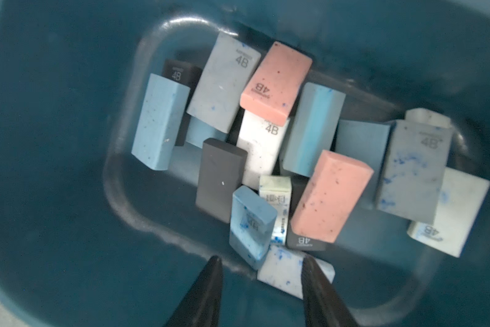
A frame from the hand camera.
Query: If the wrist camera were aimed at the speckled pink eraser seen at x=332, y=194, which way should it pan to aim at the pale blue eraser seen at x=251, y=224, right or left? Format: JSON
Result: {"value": "left"}
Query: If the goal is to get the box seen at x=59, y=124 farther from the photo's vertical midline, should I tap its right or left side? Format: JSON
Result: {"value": "right"}
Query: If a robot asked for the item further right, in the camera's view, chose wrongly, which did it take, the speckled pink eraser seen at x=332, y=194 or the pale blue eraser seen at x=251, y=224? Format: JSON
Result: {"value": "the pale blue eraser"}
